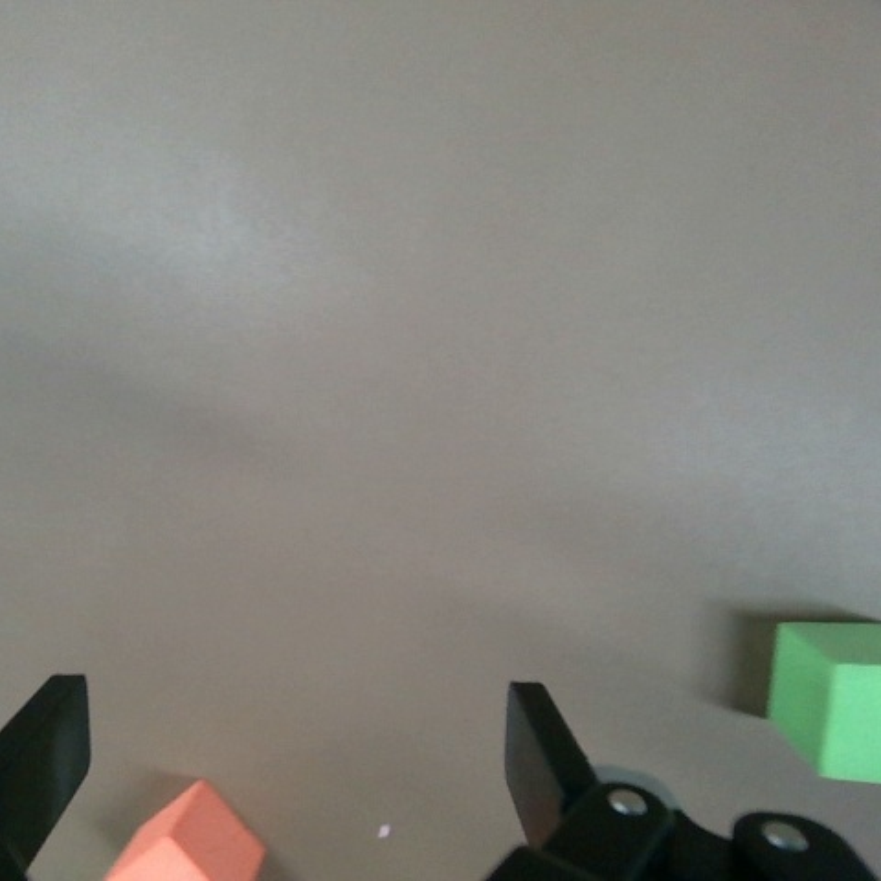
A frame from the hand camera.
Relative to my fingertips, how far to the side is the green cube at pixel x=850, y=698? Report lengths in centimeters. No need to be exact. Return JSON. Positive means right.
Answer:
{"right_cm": 25}
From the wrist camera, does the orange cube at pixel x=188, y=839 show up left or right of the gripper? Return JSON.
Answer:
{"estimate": "left"}
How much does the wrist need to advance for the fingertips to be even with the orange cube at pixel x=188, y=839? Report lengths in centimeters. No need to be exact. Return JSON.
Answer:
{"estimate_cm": 24}
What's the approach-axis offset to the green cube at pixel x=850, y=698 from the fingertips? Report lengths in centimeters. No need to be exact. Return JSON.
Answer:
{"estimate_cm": 17}
